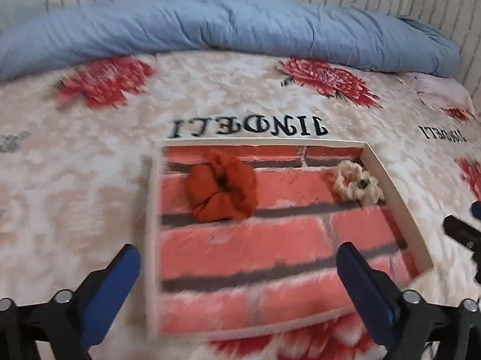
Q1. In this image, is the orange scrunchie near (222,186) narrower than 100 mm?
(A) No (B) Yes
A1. B

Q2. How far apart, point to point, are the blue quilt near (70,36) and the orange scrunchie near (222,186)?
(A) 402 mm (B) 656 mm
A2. B

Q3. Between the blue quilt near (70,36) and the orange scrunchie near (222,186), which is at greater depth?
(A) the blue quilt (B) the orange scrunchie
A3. A

